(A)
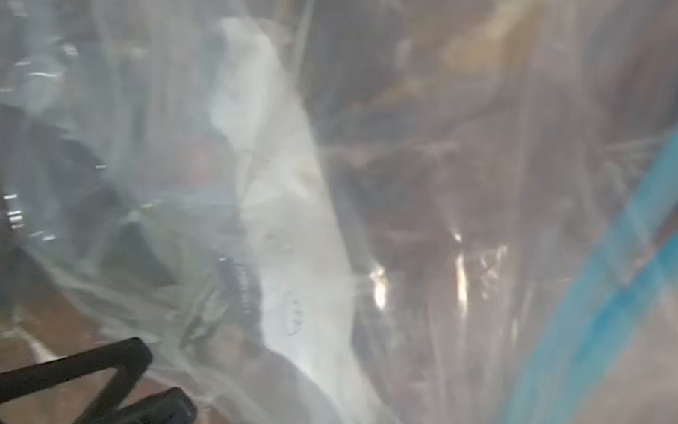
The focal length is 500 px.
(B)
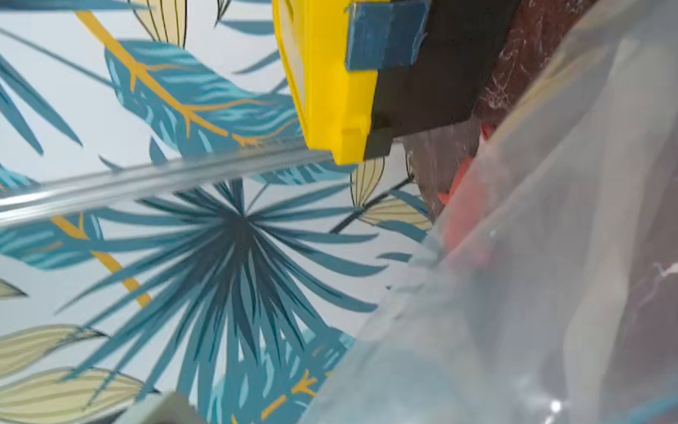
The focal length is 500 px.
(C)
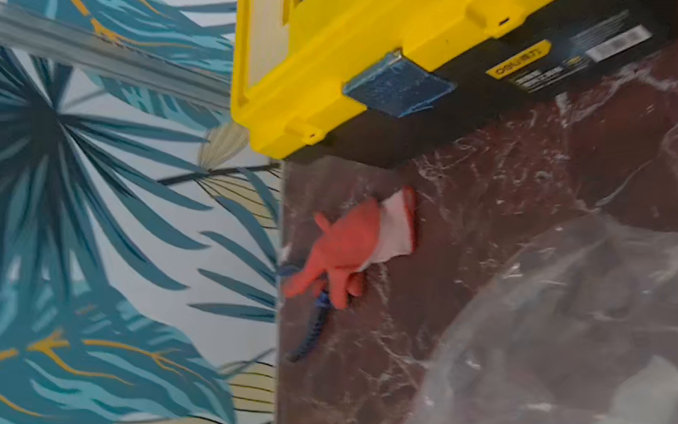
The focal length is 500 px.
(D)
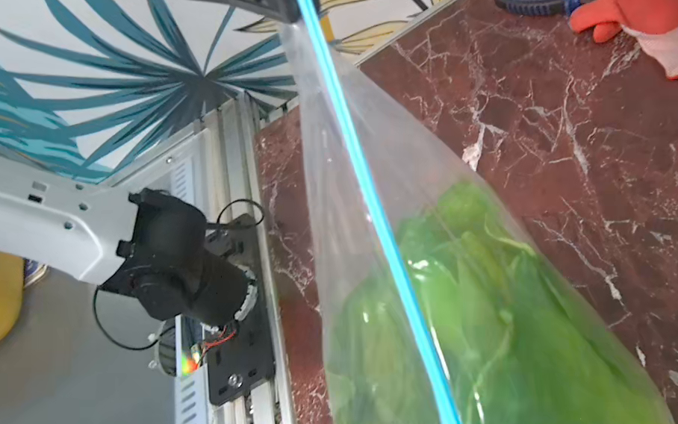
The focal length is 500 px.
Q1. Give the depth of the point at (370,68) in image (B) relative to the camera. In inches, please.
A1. approximately 15.7 inches

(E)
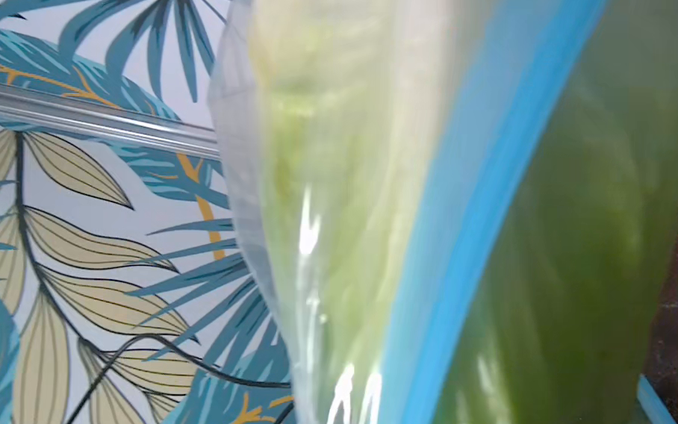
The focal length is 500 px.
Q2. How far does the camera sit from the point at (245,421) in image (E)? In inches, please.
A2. approximately 30.1 inches

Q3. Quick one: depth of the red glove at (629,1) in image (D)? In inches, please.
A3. approximately 17.2 inches

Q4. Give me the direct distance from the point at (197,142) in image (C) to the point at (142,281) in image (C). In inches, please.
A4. approximately 7.9 inches

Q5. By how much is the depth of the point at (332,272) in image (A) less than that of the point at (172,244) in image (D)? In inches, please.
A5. 10.6 inches

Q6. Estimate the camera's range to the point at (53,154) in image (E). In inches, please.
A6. approximately 34.3 inches

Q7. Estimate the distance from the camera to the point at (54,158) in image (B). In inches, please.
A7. approximately 31.0 inches

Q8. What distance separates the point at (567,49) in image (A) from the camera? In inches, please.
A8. approximately 5.0 inches

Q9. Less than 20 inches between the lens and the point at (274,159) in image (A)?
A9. yes

